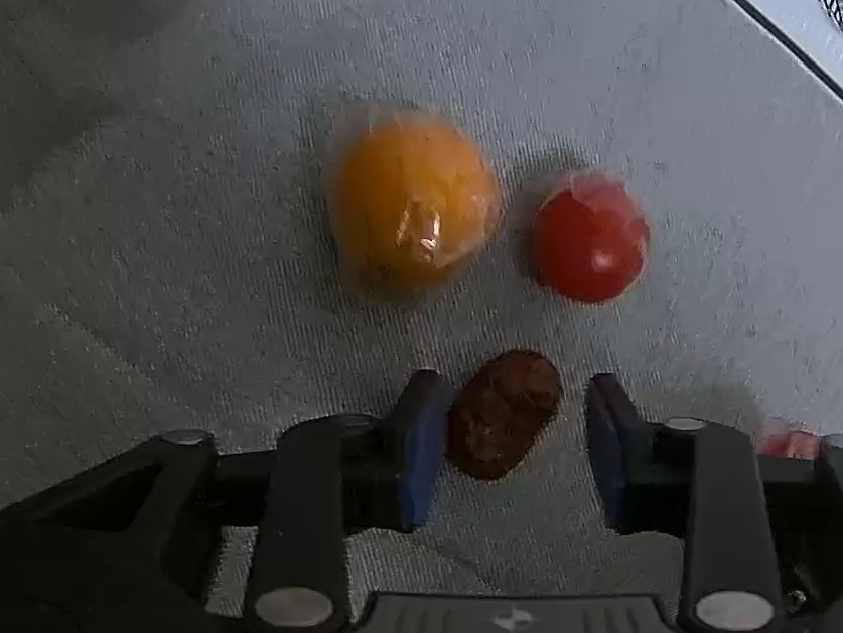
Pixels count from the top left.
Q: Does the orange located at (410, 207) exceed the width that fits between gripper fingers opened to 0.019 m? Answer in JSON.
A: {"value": true}
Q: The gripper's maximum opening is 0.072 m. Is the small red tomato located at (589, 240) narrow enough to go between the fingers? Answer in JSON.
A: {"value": true}
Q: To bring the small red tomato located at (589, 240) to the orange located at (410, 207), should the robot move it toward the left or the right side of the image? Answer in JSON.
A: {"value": "left"}
